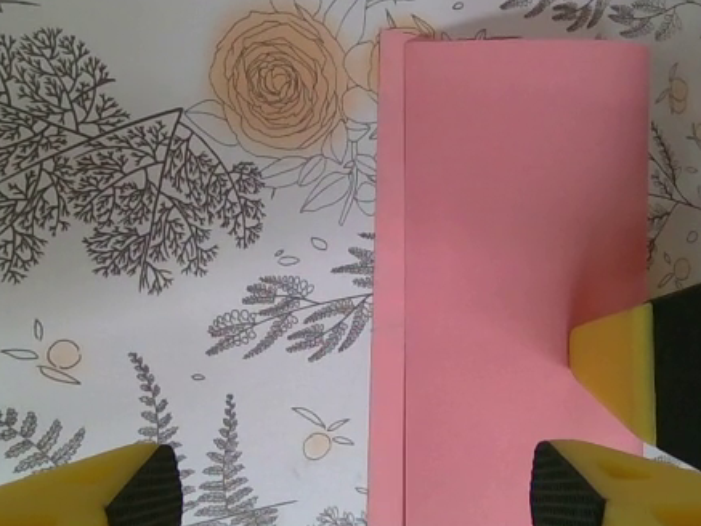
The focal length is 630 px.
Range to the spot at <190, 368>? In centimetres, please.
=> 16.5 centimetres
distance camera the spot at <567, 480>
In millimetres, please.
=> 81 millimetres
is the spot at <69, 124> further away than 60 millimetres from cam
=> yep
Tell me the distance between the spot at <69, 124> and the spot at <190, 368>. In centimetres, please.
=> 6.8 centimetres
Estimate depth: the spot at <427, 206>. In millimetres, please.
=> 192 millimetres
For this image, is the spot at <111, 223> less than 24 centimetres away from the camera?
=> yep
